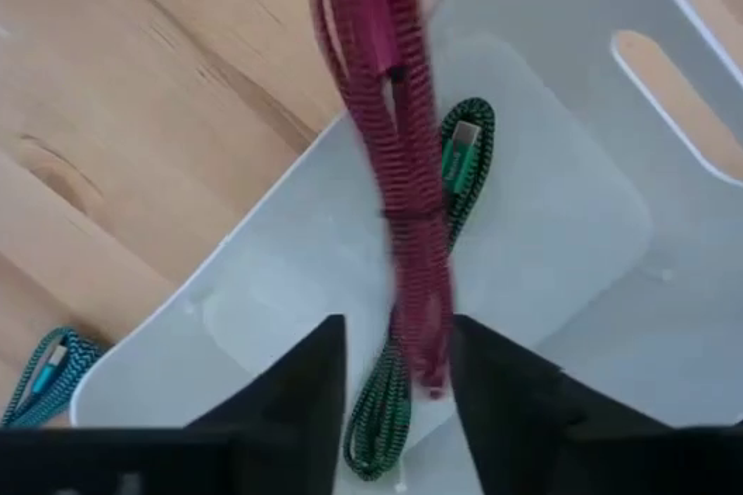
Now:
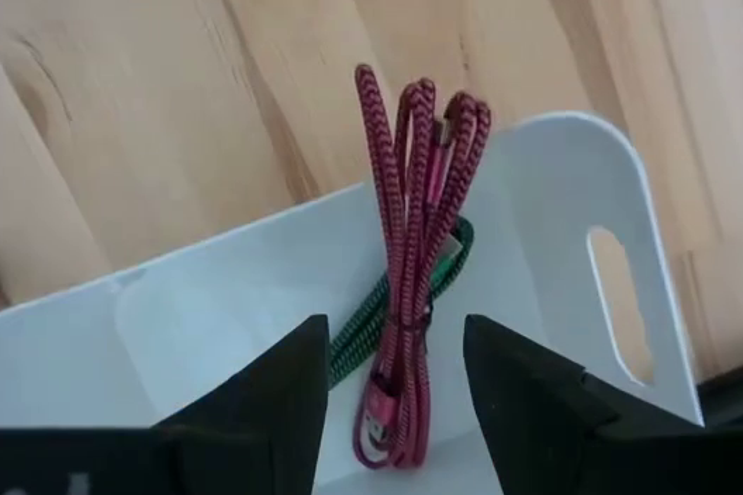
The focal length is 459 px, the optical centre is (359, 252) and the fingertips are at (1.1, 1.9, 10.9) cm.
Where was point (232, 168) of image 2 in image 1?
[238, 157]
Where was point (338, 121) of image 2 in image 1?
[313, 68]
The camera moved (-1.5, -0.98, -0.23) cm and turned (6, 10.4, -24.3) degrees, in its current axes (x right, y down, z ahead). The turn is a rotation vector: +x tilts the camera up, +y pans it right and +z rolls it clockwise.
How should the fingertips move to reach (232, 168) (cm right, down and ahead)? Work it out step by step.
In image 1: (238, 157)
Lens distortion: small
With the camera's turn undone = (238, 157) rotated by (-6, -10.4, 24.3) degrees = (193, 141)
Shift in x = 193 - 232 = -39 px
Pixels from centre = 193 - 359 = -166 px
Depth = (focal length * move right - pixels from centre * move ahead) / shift = (459 * (-1.5) - (-166) * (-0.23)) / (-39) = (-688.5 - 38.18) / (-39) = -726.68 / (-39) = 18.6 cm
Right of the camera = (x - centre x) * depth / focal length = (232 - 359) * 18.6 / 459 = -5.1 cm
Down from the camera = (y - centre y) * depth / focal length = (168 - 252) * 18.6 / 459 = -3.4 cm
From the fingertips = (right, down, depth) - fingertips = (-5.1, -3.4, 18.6) - (1.1, 1.9, 10.9) = (-6.2, -5.3, 7.7) cm
Would the fingertips close on that exact spot? no
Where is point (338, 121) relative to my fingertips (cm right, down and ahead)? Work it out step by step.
In image 1: (313, 68)
Lens distortion: small
With the camera's turn undone = (313, 68) rotated by (-6, -10.4, 24.3) degrees = (302, 98)
Shift in x = 302 - 338 = -36 px
Pixels from centre = 302 - 359 = -57 px
Depth = (focal length * move right - pixels from centre * move ahead) / shift = (459 * (-1.5) - (-57) * (-0.23)) / (-36) = (-688.5 - 13.11) / (-36) = -701.61 / (-36) = 19.5 cm
Right of the camera = (x - centre x) * depth / focal length = (338 - 359) * 19.5 / 459 = -0.9 cm
Down from the camera = (y - centre y) * depth / focal length = (121 - 252) * 19.5 / 459 = -5.6 cm
From the fingertips = (right, down, depth) - fingertips = (-0.9, -5.6, 19.5) - (1.1, 1.9, 10.9) = (-2.0, -7.5, 8.6) cm
Would the fingertips close on that exact spot? no
